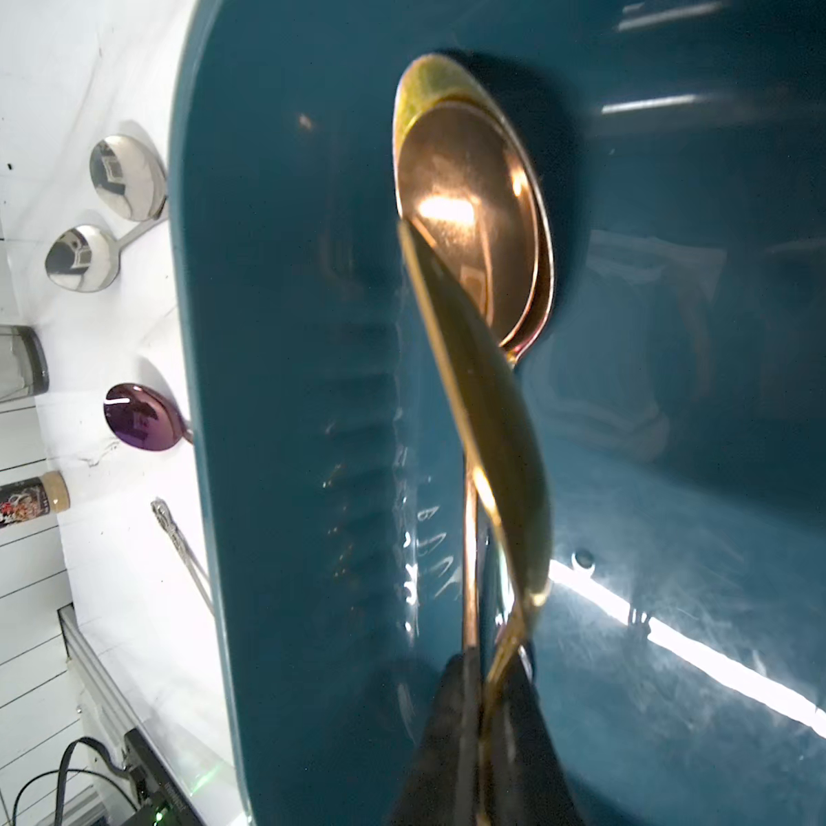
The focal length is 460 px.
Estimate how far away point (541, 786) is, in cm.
6.1
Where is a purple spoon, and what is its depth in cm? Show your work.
Position in the image: (145, 420)
Edge pixels: (136, 447), (160, 394)
Size in pixels = sqrt((160 - 136)**2 + (447 - 394)**2) = 58 px
Actual size ~ 3.4 cm
Distance = focal length * actual size / size in pixels = 460 * 3.4 / 58 = 27.0 cm
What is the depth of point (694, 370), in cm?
10.5
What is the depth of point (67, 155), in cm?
29.6
